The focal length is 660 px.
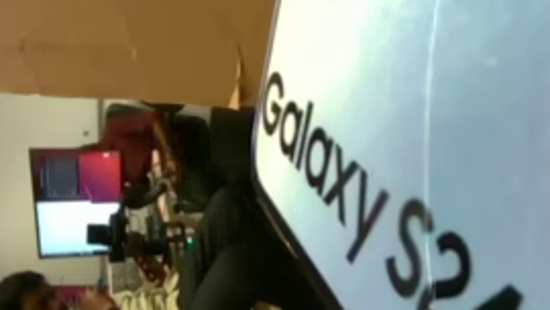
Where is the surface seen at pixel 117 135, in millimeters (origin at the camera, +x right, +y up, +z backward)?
(-627, 71, -2813)

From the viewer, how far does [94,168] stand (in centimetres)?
258.2

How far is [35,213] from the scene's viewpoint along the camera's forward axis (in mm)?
2621

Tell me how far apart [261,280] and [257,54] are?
104.3 cm

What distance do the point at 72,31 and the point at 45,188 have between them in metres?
1.96

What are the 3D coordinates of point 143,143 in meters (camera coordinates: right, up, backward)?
(-0.516, 0.038, -2.775)

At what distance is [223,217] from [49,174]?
0.98 metres

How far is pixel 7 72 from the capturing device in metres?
0.74

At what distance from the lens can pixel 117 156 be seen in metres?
2.62

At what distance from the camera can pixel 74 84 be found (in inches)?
29.94

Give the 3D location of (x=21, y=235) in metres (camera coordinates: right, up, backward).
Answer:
(-1.018, -0.336, -2.828)

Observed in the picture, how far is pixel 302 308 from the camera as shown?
6.056 ft

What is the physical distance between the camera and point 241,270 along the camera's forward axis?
67.67 inches

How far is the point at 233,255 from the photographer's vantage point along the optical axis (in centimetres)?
172.8

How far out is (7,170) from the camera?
282.4 centimetres
